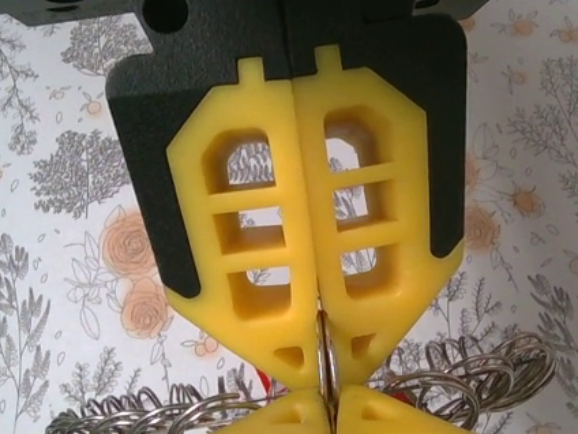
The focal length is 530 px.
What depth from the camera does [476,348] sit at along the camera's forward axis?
11.62 inches

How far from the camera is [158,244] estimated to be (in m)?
0.09

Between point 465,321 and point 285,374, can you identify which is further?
point 465,321

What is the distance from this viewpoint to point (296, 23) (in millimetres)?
76

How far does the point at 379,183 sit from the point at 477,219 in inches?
9.83

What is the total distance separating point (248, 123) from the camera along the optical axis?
0.08m

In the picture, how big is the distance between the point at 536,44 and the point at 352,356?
0.34 metres

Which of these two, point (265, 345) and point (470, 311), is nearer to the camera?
point (265, 345)

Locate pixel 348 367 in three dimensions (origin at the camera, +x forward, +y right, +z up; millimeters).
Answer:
(98, 11, -28)

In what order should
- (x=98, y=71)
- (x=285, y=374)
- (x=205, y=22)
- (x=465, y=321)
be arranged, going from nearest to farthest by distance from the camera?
1. (x=205, y=22)
2. (x=285, y=374)
3. (x=465, y=321)
4. (x=98, y=71)

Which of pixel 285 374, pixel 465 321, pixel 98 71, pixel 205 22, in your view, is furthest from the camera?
pixel 98 71

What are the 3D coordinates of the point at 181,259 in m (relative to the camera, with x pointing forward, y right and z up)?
(0.090, -0.018, -0.007)

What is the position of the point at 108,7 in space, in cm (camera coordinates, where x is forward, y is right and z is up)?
(9.7, -3.2, 3.8)

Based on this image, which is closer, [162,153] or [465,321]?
[162,153]

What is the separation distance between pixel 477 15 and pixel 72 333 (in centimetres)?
33.6

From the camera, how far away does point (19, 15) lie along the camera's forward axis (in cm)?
9.3

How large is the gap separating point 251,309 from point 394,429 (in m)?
0.03

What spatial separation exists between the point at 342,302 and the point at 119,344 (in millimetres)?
240

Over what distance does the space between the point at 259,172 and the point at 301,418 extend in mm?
260

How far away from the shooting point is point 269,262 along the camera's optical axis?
0.09 meters

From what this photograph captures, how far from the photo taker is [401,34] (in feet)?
0.25

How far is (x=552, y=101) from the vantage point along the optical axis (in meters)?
0.34

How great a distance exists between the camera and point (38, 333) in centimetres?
30.6
